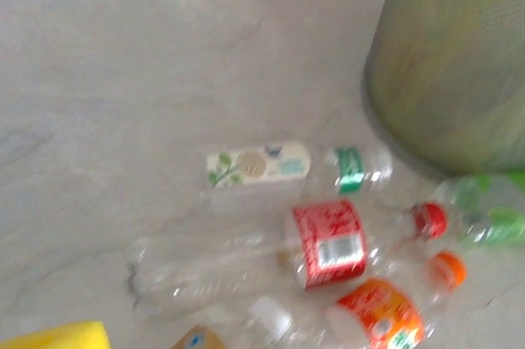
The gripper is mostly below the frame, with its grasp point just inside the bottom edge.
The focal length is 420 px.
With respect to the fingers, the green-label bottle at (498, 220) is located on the right.
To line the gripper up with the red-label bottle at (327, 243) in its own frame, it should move 0.8cm to the right and 9.4cm down.
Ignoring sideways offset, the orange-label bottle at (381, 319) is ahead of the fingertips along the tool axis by 14.4cm.
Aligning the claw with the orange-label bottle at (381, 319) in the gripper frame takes 4.3cm to the right and 13.2cm down.
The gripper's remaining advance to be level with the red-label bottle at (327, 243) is 17.8cm.
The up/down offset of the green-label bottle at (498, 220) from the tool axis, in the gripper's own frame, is 10.0cm down.
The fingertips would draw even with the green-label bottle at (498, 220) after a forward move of 21.8cm.
